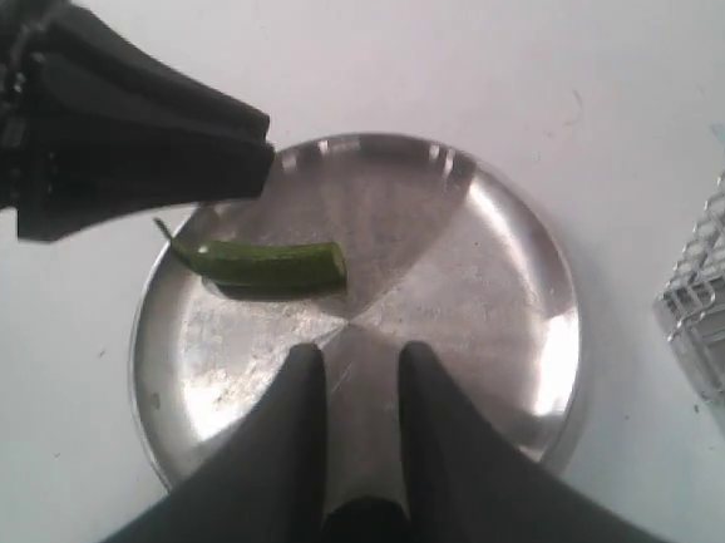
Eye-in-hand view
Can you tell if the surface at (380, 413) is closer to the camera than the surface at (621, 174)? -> yes
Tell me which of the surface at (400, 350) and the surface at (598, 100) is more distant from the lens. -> the surface at (598, 100)
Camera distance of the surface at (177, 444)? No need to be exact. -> around 348 mm
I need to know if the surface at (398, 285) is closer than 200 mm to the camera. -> no
